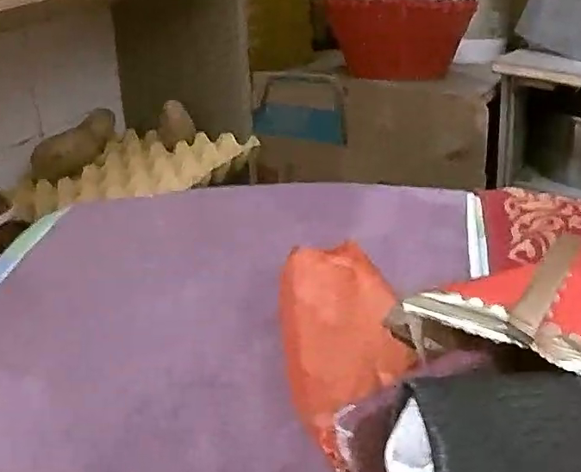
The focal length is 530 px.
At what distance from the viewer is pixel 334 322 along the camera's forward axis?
26.0cm

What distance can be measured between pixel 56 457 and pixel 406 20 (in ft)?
2.19

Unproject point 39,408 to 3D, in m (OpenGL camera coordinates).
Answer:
(-0.129, -0.078, -0.235)

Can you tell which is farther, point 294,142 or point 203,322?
point 294,142

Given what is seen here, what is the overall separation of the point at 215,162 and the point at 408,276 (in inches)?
18.07

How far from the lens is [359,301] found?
270 mm

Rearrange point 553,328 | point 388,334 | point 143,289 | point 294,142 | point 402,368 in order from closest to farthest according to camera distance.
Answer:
1. point 553,328
2. point 402,368
3. point 388,334
4. point 143,289
5. point 294,142

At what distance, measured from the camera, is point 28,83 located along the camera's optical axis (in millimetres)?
717

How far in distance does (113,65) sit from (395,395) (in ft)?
2.83

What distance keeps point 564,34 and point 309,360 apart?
0.82 m

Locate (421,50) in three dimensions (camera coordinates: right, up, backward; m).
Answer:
(0.173, 0.268, -0.707)

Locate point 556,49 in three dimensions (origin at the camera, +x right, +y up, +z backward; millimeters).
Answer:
(438, 344, -806)

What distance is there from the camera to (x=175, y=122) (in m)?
0.75

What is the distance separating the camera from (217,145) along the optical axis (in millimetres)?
771

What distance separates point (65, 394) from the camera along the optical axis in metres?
0.24

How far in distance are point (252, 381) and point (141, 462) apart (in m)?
0.06

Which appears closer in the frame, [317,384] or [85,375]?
[317,384]

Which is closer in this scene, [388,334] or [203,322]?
[388,334]

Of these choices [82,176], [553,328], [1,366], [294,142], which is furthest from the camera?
[294,142]

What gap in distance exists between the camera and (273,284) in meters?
0.31

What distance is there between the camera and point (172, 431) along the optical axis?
0.703 feet

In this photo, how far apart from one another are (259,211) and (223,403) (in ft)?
0.60

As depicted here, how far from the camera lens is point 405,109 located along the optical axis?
662mm
